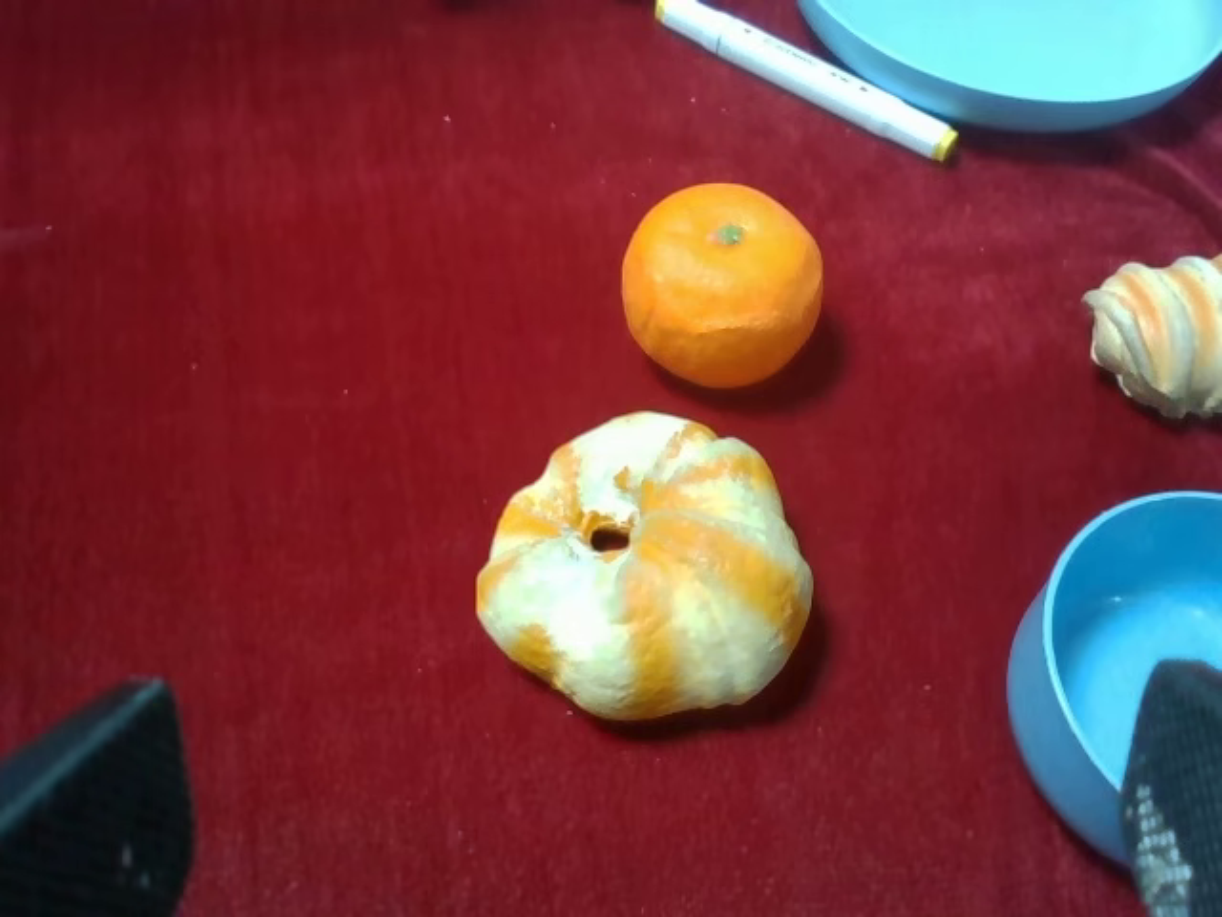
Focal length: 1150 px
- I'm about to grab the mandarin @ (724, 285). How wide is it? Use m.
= 0.071
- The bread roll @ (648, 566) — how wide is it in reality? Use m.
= 0.108
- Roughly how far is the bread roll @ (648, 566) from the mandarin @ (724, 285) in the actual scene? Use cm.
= 10.7
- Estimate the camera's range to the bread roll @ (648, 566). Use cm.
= 34.8
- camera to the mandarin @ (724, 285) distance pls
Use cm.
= 39.6
